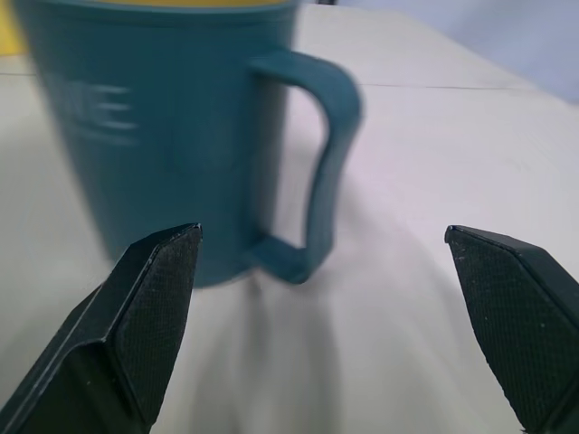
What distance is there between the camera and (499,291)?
3.01 inches

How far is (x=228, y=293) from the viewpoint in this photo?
0.453 feet

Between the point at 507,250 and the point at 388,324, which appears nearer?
the point at 507,250

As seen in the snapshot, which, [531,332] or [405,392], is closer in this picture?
[531,332]

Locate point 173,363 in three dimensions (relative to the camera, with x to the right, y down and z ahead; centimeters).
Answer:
(-2.4, 3.2, 7.7)

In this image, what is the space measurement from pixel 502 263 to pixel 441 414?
5.8cm

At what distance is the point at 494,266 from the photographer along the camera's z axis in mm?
79

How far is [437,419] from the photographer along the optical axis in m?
0.105

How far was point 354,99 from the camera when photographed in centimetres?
9.8

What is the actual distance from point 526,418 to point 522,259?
30mm

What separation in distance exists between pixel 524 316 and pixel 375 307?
7.0 cm

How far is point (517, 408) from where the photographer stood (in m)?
0.070

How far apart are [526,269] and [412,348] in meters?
0.065

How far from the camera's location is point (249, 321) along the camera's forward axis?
13.0 centimetres

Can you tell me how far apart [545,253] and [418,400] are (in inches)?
2.48

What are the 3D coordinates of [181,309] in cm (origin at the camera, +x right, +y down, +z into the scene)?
(-2.4, 2.2, 8.3)

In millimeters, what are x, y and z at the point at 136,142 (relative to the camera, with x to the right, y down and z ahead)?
(-39, -20, 93)

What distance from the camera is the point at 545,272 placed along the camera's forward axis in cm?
6.8

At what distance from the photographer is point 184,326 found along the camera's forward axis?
84 mm

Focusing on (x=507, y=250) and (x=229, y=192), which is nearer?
(x=507, y=250)

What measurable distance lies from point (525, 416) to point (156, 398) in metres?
0.071
